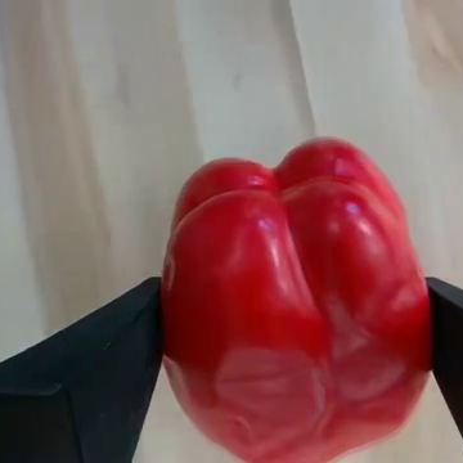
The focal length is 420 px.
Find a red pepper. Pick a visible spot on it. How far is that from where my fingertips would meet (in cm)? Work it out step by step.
Where the fingertips would meet: at (306, 303), depth ≈ 10.9 cm
Red pepper: at (297, 314), depth ≈ 8.6 cm
Forward = object depth − fingertip depth = 8.6 − 10.9 = -2.3 cm
Right of the fingertips ≈ -0.4 cm
Down from the fingertips ≈ -0.2 cm
Distance = √(forward² + right² + down²) = √((-2.3)² + (-0.4)² + (-0.2)²) = 2.3 cm
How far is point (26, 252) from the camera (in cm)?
17.2
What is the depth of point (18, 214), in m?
0.173
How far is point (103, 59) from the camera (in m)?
0.174
